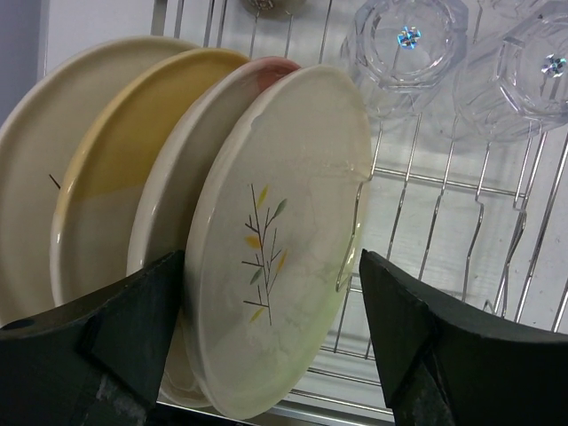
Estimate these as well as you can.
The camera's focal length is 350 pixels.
**How far apart are the jaw tips and the dish rack at pixel <462, 215>? Use cm. A rough figure will do. Leave out the unit.**
24

**How far is the round cream plate at pixel <111, 163> displaced sideways from the gripper fingers? Use cm. A rough figure will do.**
7 left

**How far does the hand have to reach forward to get level with the round cream plate at pixel <111, 163>? Use cm. A rough figure will do. Leave out the unit.**
3

